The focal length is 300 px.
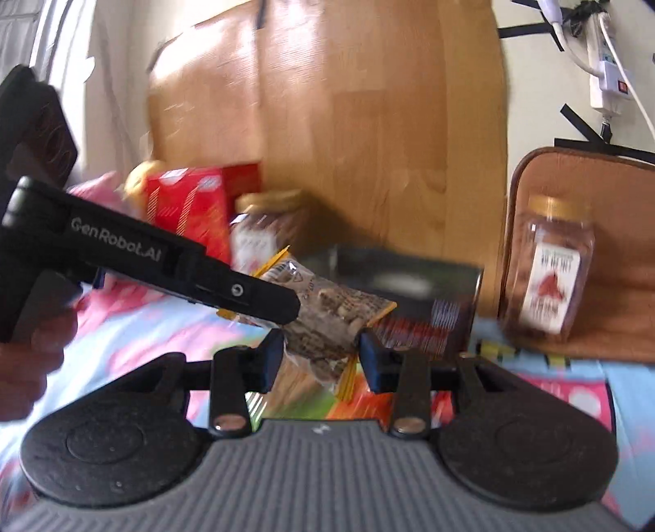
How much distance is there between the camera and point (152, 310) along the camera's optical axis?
391 mm

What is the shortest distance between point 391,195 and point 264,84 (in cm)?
29.2

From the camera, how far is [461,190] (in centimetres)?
38.5

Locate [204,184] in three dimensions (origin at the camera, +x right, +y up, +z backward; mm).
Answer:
(-167, 114, -407)

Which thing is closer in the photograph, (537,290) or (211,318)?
(537,290)

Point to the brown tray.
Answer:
(626, 254)

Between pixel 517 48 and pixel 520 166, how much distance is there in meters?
0.175

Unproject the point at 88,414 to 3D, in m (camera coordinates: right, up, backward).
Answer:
(-0.052, -0.033, -0.047)

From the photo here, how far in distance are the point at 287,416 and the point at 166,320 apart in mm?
243

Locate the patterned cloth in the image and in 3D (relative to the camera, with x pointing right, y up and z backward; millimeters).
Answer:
(134,323), at (-252, -81, -354)

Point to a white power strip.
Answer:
(606,78)

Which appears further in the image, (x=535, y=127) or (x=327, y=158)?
(x=327, y=158)

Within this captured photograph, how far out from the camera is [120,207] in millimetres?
461

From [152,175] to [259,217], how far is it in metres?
0.244

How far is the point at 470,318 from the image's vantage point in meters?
0.230

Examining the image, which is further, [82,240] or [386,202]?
[386,202]

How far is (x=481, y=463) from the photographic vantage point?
0.133ft

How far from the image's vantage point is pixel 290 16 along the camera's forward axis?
0.388 m

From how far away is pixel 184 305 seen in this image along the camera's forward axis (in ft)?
1.342

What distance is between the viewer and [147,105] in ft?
1.932
